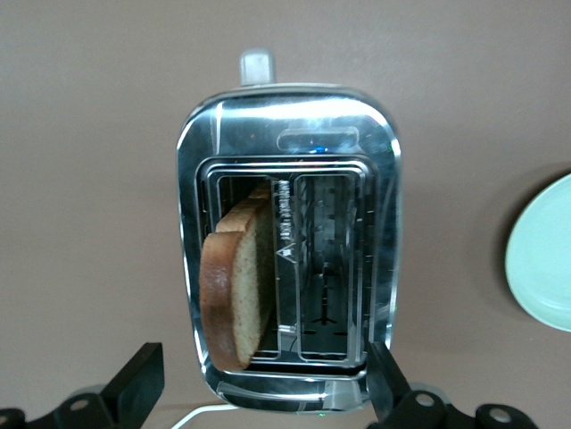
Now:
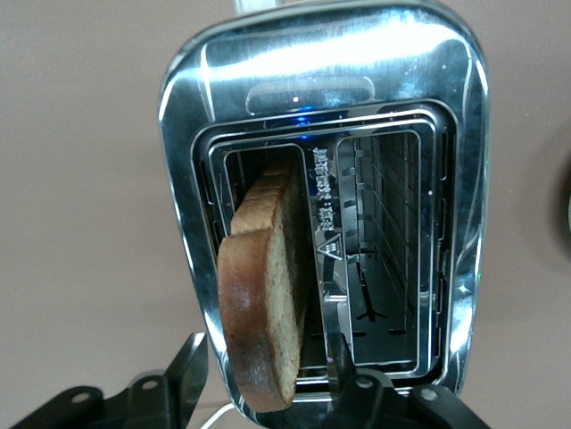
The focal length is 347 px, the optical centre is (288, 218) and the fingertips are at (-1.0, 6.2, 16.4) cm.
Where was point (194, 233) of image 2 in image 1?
[190, 232]
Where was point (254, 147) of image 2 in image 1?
[240, 174]
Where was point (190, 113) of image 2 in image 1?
[198, 147]
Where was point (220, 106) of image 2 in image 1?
[219, 145]
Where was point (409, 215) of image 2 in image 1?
[349, 237]
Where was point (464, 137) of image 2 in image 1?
[382, 183]
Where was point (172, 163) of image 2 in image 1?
[182, 179]
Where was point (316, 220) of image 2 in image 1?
[277, 231]
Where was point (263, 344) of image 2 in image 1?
[226, 309]
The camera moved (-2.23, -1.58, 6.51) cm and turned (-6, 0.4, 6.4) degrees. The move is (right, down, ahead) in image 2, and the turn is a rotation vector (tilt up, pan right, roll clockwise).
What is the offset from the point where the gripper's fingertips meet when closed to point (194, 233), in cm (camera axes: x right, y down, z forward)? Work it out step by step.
In image 1: (190, 232)
Lens distortion: small
Without the rotation = (190, 232) rotated by (6, -0.4, -6.4) degrees = (188, 207)
Shift in y = 207 − 233 = -26 px
Pixels from centre = 207 − 218 = -11 px
Depth = (focal length × move down − pixels from centre × move ahead) ÷ shift = (347 × (-1.58) − (-11) × 6.51) ÷ (-26) = (-548.26 − (-71.61)) ÷ (-26) = -476.65 ÷ (-26) = 18.3 cm
Right of the camera = (x − centre x) × depth ÷ focal length = (194 − 288) × 18.3 ÷ 347 = -5.0 cm
Down from the camera = (y − centre y) × depth ÷ focal length = (233 − 218) × 18.3 ÷ 347 = 0.8 cm
Offset = (right, down, depth) − fingertips = (-5.0, 0.8, 18.3) − (-1.0, 6.2, 16.4) = (-4.0, -5.4, 1.9) cm
Would closing now pinch that exact spot? no
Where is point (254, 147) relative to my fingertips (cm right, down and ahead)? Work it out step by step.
In image 1: (240, 174)
Lens distortion: small
Without the rotation = (240, 174) rotated by (6, -0.4, -6.4) degrees = (230, 142)
Shift in x = 230 − 254 = -24 px
Pixels from centre = 230 − 288 = -58 px
Depth = (focal length × move right − pixels from centre × move ahead) ÷ shift = (347 × (-2.23) − (-58) × 6.51) ÷ (-24) = (-773.81 − (-377.58)) ÷ (-24) = -396.23 ÷ (-24) = 16.5 cm
Right of the camera = (x − centre x) × depth ÷ focal length = (254 − 288) × 16.5 ÷ 347 = -1.6 cm
Down from the camera = (y − centre y) × depth ÷ focal length = (147 − 218) × 16.5 ÷ 347 = -3.4 cm
Offset = (right, down, depth) − fingertips = (-1.6, -3.4, 16.5) − (-1.0, 6.2, 16.4) = (-0.6, -9.6, 0.1) cm
Would closing now pinch that exact spot? no
